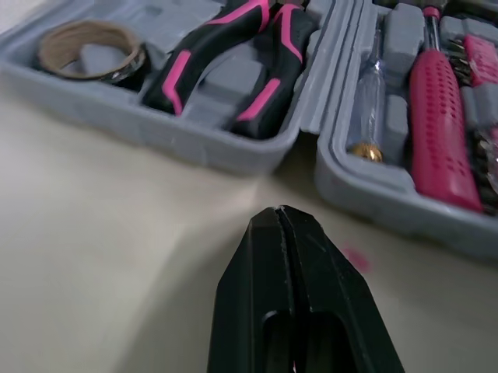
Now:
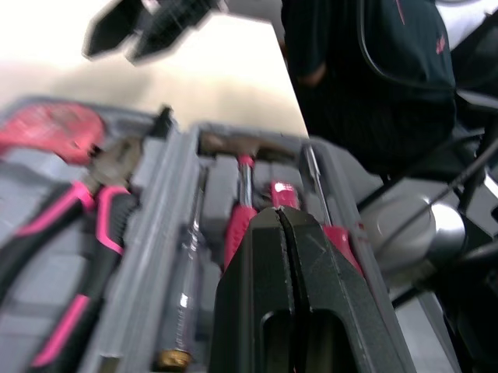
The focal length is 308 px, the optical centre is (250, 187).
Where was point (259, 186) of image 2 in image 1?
[448, 38]
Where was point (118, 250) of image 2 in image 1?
[301, 58]
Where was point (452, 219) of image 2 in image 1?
out of view
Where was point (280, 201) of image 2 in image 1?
[480, 50]
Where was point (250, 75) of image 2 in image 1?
out of view
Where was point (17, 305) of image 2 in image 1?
[211, 84]
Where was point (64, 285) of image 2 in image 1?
[251, 78]
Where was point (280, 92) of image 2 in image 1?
out of view
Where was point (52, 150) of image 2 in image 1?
out of view
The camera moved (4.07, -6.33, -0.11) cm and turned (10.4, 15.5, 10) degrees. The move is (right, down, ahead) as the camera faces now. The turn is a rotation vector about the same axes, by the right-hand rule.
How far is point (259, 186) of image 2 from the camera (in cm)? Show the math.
Same point in image 1: (448, 38)
Lens distortion: small
Corrected for the turn = (448, 38) rotated by (-10.4, -15.5, -10) degrees = (318, 94)
Disparity in y = 94 − 186 = -92 px
Pixels from centre = 94 − 187 = -93 px
Depth = (focal length × move down − pixels from centre × move ahead) ÷ disparity = (308 × (-6.33) − (-93) × (-0.11)) ÷ (-92) = (-1949.64 − 10.23) ÷ (-92) = -1959.87 ÷ (-92) = 21.3 cm
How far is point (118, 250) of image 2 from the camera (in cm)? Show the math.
Same point in image 1: (301, 58)
Lens distortion: small
Corrected for the turn = (301, 58) rotated by (-10.4, -15.5, -10) degrees = (200, 120)
Disparity in y = 120 − 250 = -130 px
Pixels from centre = 120 − 187 = -67 px
Depth = (focal length × move down − pixels from centre × move ahead) ÷ disparity = (308 × (-6.33) − (-67) × (-0.11)) ÷ (-130) = (-1949.64 − 7.37) ÷ (-130) = -1957.01 ÷ (-130) = 15.1 cm
